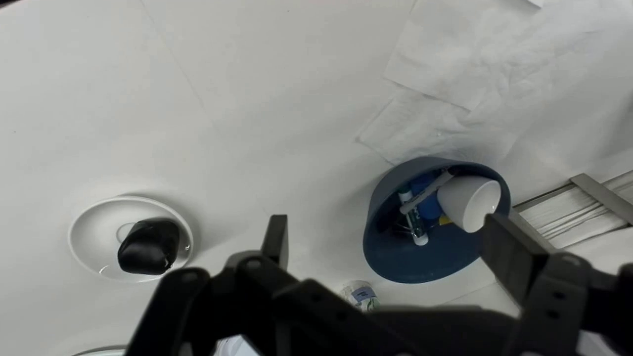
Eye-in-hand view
Question: The cup at pixel (x=462, y=198) — depth?
A. 57.7 cm B. 38.0 cm C. 25.0 cm
Answer: B

Question: Let me know the depth of the surface at (x=330, y=96).
A. 24.3 cm B. 36.4 cm C. 10.8 cm D. 16.2 cm
Answer: B

Question: farther from camera: the surface at (x=246, y=149) or the surface at (x=247, y=39)?
A. the surface at (x=246, y=149) B. the surface at (x=247, y=39)
Answer: A

